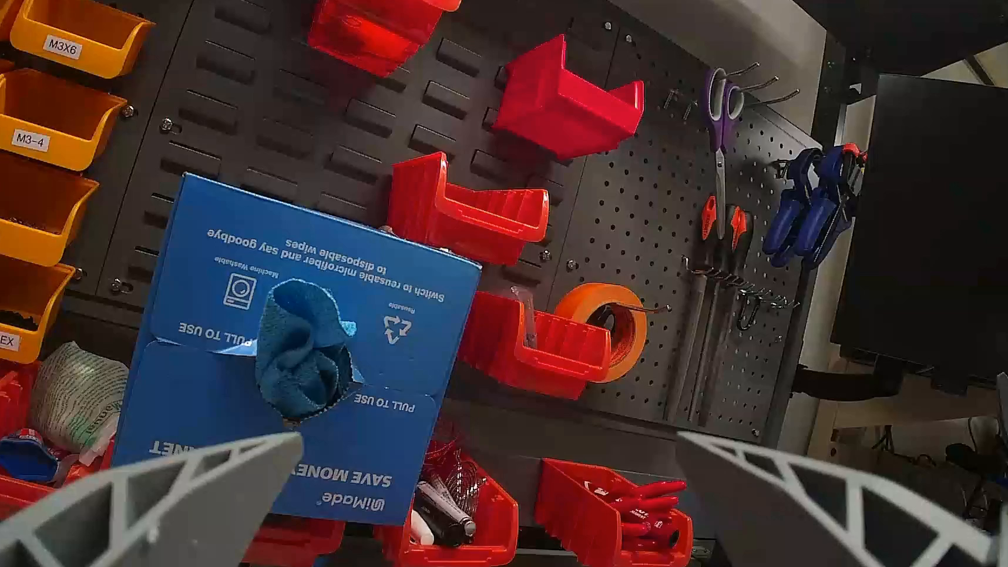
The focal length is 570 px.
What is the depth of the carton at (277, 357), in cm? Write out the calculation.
True span ≈ 18.2 cm
Opposite edges: (143, 317), (441, 406)
Span in the image = √((441 − 143)² + (406 − 317)²) = 311 px
Distance from the camera = focal length × true span ÷ span in the image = 570 × 18.2 ÷ 311 = 33.4 cm
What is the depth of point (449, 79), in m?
0.612
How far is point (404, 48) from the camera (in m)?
0.473
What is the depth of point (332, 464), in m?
0.343
